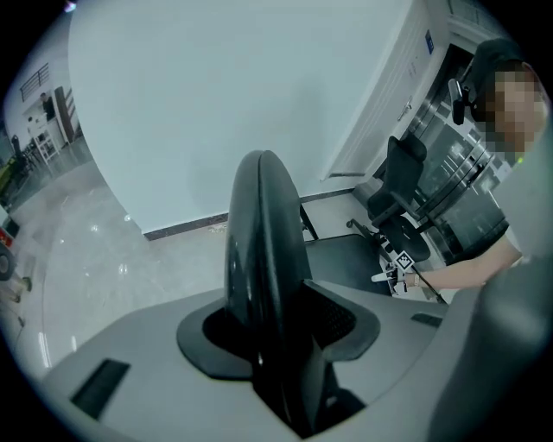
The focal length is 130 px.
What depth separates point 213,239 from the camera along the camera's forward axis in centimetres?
84.5

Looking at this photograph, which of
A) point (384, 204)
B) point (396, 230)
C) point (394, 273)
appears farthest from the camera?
point (384, 204)

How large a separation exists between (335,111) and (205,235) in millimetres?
1168

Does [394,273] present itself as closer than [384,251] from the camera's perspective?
Yes

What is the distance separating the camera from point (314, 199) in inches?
54.92

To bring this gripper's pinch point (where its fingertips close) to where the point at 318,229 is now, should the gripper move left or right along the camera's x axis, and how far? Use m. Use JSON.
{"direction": "right", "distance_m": 0.374}

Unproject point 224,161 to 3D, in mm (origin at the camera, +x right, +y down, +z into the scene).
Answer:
(-262, -291, 594)

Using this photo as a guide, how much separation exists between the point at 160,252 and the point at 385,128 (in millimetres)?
2242

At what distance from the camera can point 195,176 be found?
57.8 cm

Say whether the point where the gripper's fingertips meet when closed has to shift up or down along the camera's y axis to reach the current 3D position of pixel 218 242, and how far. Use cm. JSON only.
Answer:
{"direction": "down", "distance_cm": 10.5}

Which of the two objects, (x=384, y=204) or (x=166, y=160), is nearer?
(x=166, y=160)

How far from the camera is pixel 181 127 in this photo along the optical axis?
0.375 m

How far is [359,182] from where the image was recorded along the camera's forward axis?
1.645m

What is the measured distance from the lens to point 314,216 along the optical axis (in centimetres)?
125.6

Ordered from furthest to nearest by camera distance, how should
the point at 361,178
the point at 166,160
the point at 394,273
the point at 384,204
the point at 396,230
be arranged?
1. the point at 361,178
2. the point at 384,204
3. the point at 396,230
4. the point at 166,160
5. the point at 394,273

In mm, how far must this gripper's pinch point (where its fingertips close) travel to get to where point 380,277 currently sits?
512

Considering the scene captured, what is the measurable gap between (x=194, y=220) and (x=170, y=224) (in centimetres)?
16.2

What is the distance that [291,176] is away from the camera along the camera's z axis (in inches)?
36.53

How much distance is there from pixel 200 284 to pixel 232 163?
28.19 inches

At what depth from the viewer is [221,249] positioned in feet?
2.702

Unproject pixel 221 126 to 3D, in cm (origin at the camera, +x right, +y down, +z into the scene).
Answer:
(-23.2, -39.0, 45.6)

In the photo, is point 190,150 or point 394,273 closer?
point 394,273

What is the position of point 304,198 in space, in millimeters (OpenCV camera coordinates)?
(274, -200, 1264)

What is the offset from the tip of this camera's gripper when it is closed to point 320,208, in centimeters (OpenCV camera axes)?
(46.3, -16.8, 124.0)

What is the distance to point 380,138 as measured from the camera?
106.4cm

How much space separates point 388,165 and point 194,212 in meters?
1.427

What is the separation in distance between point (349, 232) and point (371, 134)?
101.2cm
